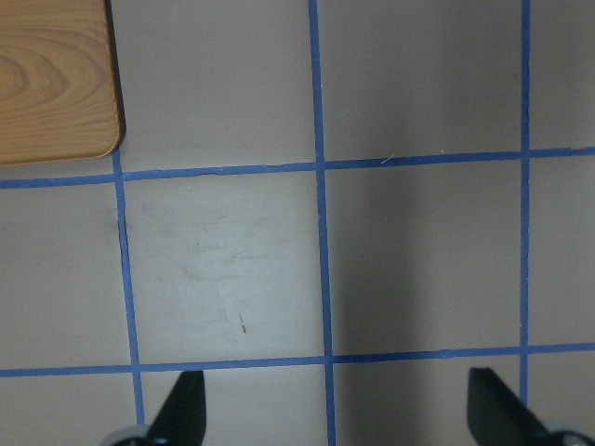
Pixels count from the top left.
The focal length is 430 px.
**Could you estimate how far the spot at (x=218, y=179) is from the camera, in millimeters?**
About 513 mm.

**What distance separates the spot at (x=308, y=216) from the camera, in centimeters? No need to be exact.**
About 52 cm.

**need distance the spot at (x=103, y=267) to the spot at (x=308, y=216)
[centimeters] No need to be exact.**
About 26 cm.

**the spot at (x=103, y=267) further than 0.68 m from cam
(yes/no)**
No.

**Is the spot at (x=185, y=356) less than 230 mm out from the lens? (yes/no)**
No.

